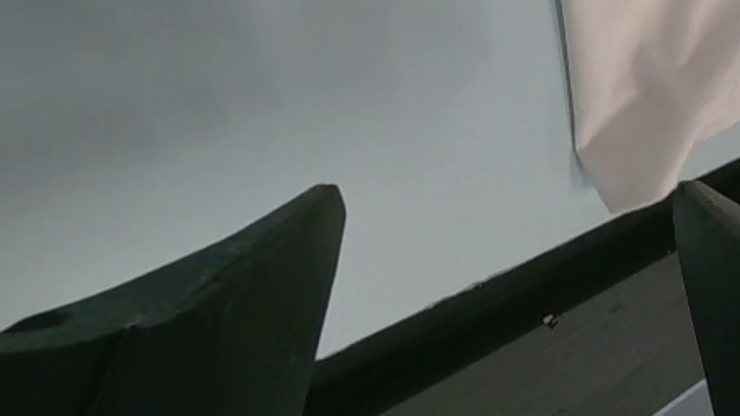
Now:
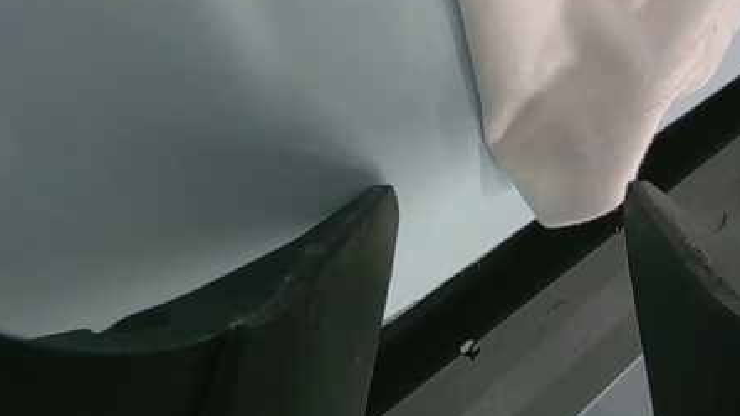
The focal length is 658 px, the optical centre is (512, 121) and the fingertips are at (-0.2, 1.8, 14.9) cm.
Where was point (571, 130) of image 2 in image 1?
[633, 142]
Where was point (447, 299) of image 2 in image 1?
[534, 277]
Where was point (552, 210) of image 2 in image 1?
[619, 200]
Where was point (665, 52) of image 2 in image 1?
[699, 94]
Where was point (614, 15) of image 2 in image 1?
[666, 68]
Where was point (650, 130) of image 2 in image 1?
[687, 144]
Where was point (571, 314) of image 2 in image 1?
[632, 318]
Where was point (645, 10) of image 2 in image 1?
[687, 66]
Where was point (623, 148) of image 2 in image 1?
[671, 156]
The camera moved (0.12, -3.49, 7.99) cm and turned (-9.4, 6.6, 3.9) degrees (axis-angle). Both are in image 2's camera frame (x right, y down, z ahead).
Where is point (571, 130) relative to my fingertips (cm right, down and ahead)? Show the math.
In image 1: (633, 142)
Lens distortion: small
With the camera's turn undone = (633, 142) rotated by (9.4, -6.6, -3.9) degrees = (554, 28)
Disparity in y = 28 - 130 = -102 px
Pixels from centre = 28 - 121 = -93 px
Depth = (focal length * move down - pixels from centre * move ahead) / disparity = (658 * (-3.49) - (-93) * 7.99) / (-102) = (-2296.42 - (-743.07)) / (-102) = -1553.35 / (-102) = 15.2 cm
Right of the camera = (x - centre x) * depth / focal length = (571 - 512) * 15.2 / 658 = 1.4 cm
Down from the camera = (y - centre y) * depth / focal length = (130 - 121) * 15.2 / 658 = 0.2 cm
From the fingertips = (right, down, depth) - fingertips = (1.4, 0.2, 15.2) - (-0.2, 1.8, 14.9) = (1.6, -1.6, 0.3) cm
Between the fingers? maybe
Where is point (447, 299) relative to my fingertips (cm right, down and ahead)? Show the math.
In image 1: (534, 277)
Lens distortion: small
With the camera's turn undone = (534, 277) rotated by (9.4, -6.6, -3.9) degrees = (465, 167)
Disparity in y = 167 - 299 = -132 px
Pixels from centre = 167 - 121 = 46 px
Depth = (focal length * move down - pixels from centre * move ahead) / disparity = (658 * (-3.49) - 46 * 7.99) / (-132) = (-2296.42 - 367.54) / (-132) = -2663.96 / (-132) = 20.2 cm
Right of the camera = (x - centre x) * depth / focal length = (447 - 512) * 20.2 / 658 = -2.0 cm
Down from the camera = (y - centre y) * depth / focal length = (299 - 121) * 20.2 / 658 = 5.5 cm
From the fingertips = (right, down, depth) - fingertips = (-2.0, 5.5, 20.2) - (-0.2, 1.8, 14.9) = (-1.8, 3.7, 5.3) cm
Between the fingers? no
